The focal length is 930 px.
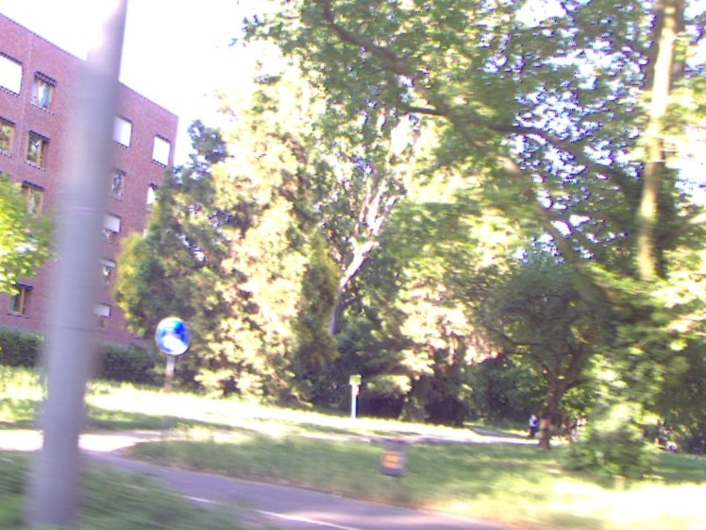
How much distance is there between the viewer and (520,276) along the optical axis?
40598 millimetres

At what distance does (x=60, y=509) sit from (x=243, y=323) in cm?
3488

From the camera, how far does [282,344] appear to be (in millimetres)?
40734

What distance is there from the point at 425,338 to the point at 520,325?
8.88 metres

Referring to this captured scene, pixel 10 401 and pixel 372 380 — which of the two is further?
pixel 372 380

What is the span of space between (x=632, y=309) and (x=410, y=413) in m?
24.6

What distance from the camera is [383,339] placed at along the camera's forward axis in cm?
5334

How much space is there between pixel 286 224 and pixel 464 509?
90.2 feet

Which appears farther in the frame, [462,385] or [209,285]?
[462,385]

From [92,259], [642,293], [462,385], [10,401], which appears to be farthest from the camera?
[462,385]

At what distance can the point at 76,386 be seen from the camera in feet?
15.7

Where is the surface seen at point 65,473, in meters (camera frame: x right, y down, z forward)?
(-1.52, 1.05, 4.71)

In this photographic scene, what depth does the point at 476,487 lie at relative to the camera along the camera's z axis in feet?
50.7

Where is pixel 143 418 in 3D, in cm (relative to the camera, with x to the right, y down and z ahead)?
(-472, 330, 2049)

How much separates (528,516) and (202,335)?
27.4m

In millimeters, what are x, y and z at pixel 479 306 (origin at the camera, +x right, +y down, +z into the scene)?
(5089, 1720, 40258)

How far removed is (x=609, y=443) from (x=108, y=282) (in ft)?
67.0

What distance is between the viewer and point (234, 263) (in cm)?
3984

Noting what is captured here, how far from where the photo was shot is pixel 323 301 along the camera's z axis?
161ft

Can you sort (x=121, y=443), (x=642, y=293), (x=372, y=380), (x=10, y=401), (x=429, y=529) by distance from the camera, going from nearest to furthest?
1. (x=429, y=529)
2. (x=121, y=443)
3. (x=10, y=401)
4. (x=642, y=293)
5. (x=372, y=380)

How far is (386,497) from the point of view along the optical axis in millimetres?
12488

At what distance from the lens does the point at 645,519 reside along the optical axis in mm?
13931
